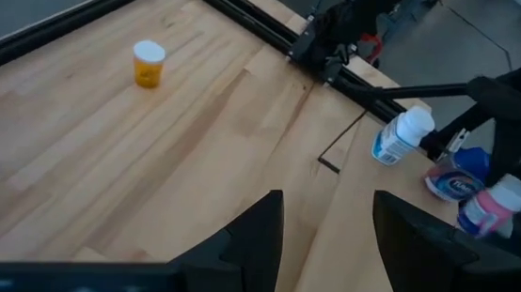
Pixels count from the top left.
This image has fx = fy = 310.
Q1. From the viewpoint of someone looking back toward the camera, is the white cap @ (x=149, y=52) left of the small white bottle @ (x=398, y=139)?
A1. No

Q2. Suppose a half-photo thumbnail must include the white cap @ (x=149, y=52). Which half, right or left, should it show?
A2. Left

Q3. To drag a selection box from the center of the small white bottle @ (x=398, y=139) to the center of the white cap @ (x=149, y=52) in top-origin pixel coordinates, would the y displacement be negative or positive?
A3. Negative

